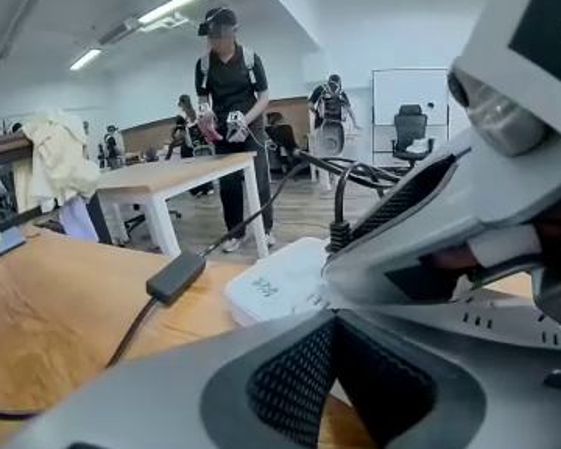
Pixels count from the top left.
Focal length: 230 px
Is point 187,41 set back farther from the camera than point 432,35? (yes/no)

yes

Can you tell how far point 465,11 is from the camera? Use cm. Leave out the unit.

188

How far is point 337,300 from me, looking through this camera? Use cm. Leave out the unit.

14

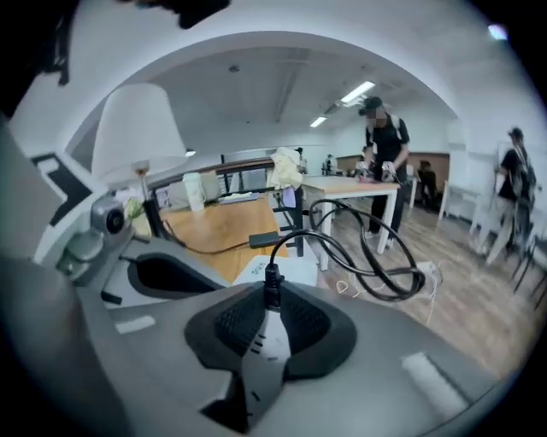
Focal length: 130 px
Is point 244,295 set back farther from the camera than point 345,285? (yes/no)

no

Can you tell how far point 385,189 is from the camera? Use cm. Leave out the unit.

88

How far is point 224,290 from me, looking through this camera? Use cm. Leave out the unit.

8

